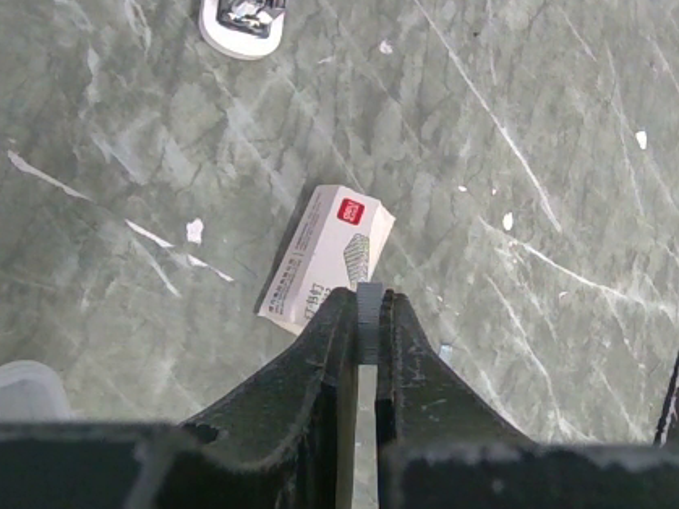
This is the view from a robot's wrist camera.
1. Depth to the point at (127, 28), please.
0.243 m.
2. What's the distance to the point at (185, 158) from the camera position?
0.250 m.
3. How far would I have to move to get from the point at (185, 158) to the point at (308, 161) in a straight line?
0.047 m.
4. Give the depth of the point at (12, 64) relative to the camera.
0.227 m.
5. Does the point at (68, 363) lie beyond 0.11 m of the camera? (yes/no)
Yes.
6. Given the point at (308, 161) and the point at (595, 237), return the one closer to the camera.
The point at (308, 161).
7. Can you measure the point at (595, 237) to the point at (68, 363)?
0.242 m.
